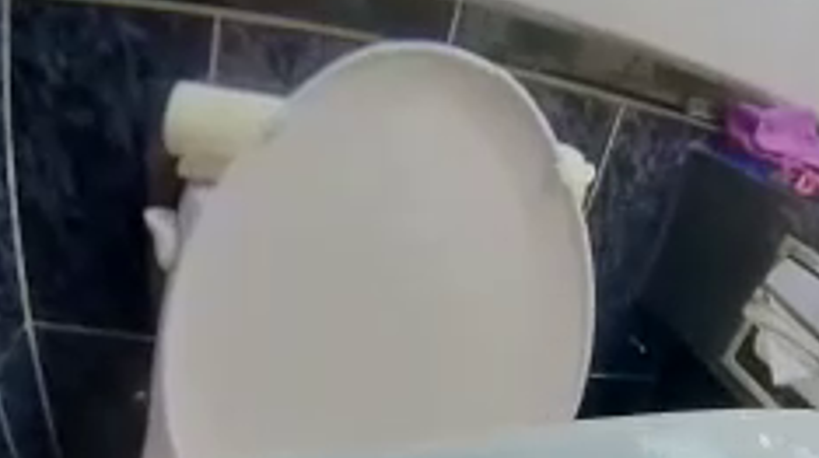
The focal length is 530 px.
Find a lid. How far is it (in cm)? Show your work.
Location: (386, 277)
Edge pixels: (174, 281), (579, 216)
Span in the image = sqrt((579 - 174)**2 + (281 - 216)**2) = 410 px
Physical span ~ 31.5 cm
Depth = focal length * physical span / span in the image = 530 * 31.5 / 410 = 40.7 cm
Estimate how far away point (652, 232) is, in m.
0.69
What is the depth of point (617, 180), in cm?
64.7
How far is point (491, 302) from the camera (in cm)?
43.2
